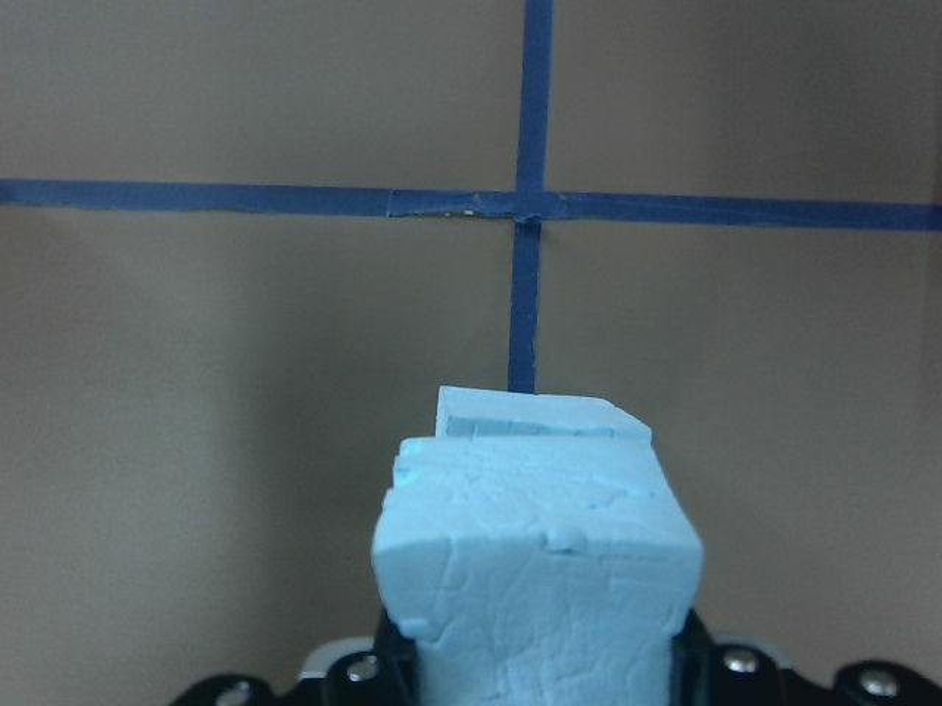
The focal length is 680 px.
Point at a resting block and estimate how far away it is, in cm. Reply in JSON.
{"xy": [537, 559], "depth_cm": 12.1}
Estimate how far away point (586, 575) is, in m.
0.12
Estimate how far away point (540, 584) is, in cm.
12.1
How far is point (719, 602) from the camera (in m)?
0.26
